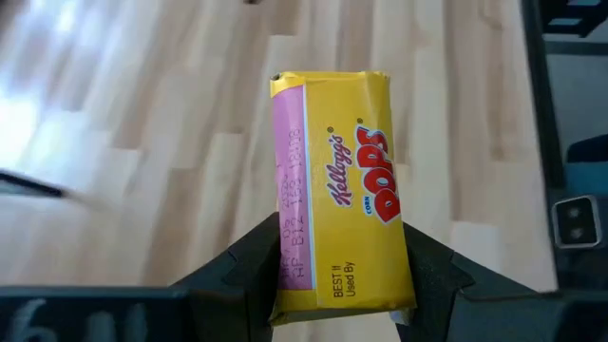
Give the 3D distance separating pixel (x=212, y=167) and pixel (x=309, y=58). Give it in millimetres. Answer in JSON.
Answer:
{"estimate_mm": 181}
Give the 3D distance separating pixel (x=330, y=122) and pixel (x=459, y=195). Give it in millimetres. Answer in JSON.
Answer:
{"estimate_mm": 284}
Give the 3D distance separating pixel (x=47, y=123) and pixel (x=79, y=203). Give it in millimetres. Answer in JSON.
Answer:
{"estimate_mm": 125}
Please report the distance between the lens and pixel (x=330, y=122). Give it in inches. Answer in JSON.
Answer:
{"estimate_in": 3.3}
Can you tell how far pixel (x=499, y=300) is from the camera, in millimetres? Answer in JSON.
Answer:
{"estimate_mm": 47}
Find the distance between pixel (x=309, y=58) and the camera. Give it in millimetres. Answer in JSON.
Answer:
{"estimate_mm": 387}
